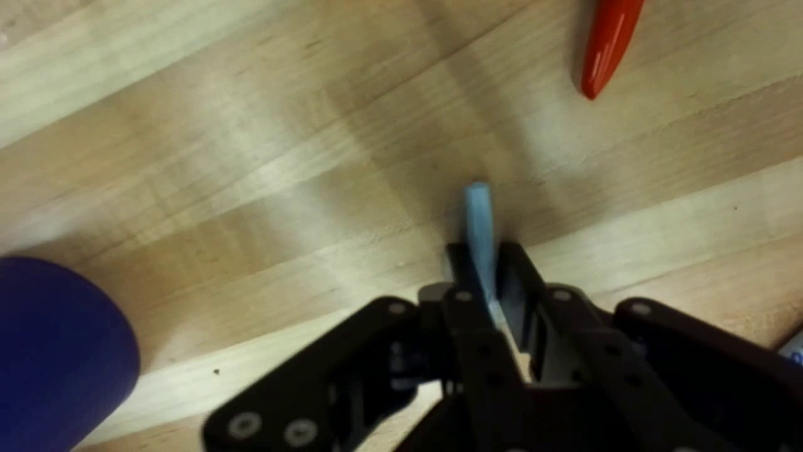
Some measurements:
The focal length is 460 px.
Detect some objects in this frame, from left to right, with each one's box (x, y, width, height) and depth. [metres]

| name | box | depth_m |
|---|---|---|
| blue round object | [0, 257, 140, 195] | 0.160 |
| red chili pepper | [581, 0, 63, 100] | 0.132 |

